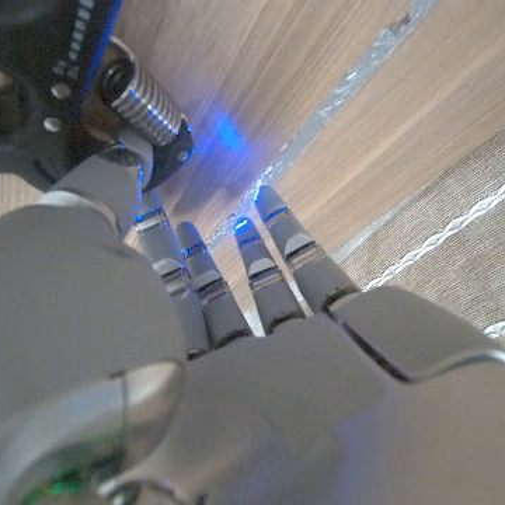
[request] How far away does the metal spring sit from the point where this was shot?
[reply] 9.3 centimeters
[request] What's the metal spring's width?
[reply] 1.5 centimeters
